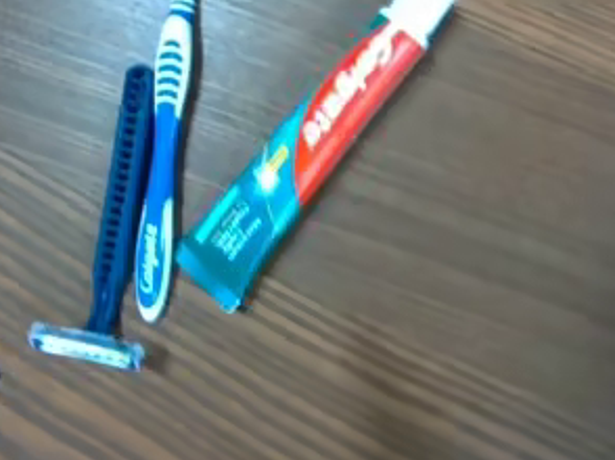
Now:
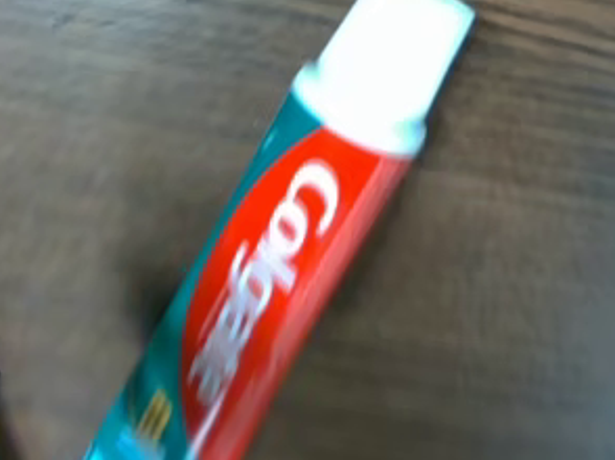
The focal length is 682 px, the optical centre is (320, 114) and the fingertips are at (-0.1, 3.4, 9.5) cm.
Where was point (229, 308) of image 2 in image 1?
[332, 98]
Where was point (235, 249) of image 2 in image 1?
[342, 72]
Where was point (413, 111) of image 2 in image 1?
[426, 31]
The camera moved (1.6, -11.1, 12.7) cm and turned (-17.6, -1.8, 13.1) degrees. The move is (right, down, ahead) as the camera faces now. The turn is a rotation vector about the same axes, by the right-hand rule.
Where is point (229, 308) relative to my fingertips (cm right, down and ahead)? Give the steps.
Match in image 1: (332, 98)
Lens distortion: small
Without the rotation = (332, 98) rotated by (17.6, 1.8, -13.1) degrees = (326, -123)
Parallax in y = -123 − 308 = -431 px
Pixels from centre = -123 − 114 = -237 px
Depth = (focal length × move down − pixels from centre × move ahead) / parallax = (682 × (-11.1) − (-237) × 12.7) / (-431) = (-7570.2 − (-3009.9)) / (-431) = -4560.3 / (-431) = 10.6 cm
Right of the camera = (x − centre x) × depth / focal length = (229 − 320) × 10.6 / 682 = -1.4 cm
Down from the camera = (y − centre y) × depth / focal length = (308 − 114) × 10.6 / 682 = 3.0 cm
Offset = (right, down, depth) − fingertips = (-1.4, 3.0, 10.6) − (-0.1, 3.4, 9.5) = (-1.3, -0.4, 1.1) cm
Between the fingers? maybe
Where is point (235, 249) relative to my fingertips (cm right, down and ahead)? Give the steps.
Match in image 1: (342, 72)
Lens distortion: small
Without the rotation = (342, 72) rotated by (17.6, 1.8, -13.1) degrees = (330, -155)
Parallax in y = -155 − 249 = -404 px
Pixels from centre = -155 − 114 = -269 px
Depth = (focal length × move down − pixels from centre × move ahead) / parallax = (682 × (-11.1) − (-269) × 12.7) / (-404) = (-7570.2 − (-3416.3)) / (-404) = -4153.9 / (-404) = 10.3 cm
Right of the camera = (x − centre x) × depth / focal length = (235 − 320) × 10.3 / 682 = -1.3 cm
Down from the camera = (y − centre y) × depth / focal length = (249 − 114) × 10.3 / 682 = 2.0 cm
Offset = (right, down, depth) − fingertips = (-1.3, 2.0, 10.3) − (-0.1, 3.4, 9.5) = (-1.2, -1.4, 0.8) cm
Between the fingers? maybe
